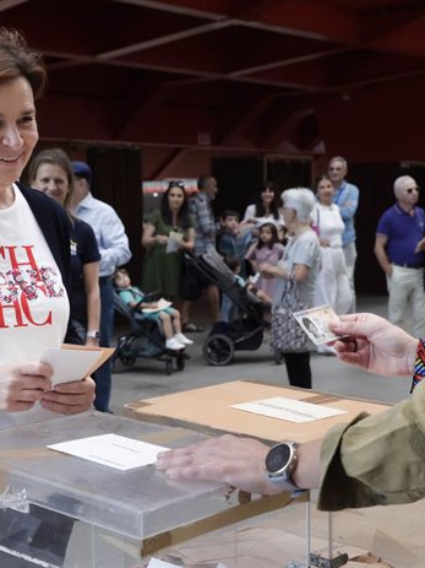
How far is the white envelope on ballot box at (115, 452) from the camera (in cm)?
136.8
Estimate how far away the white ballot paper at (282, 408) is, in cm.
189.6
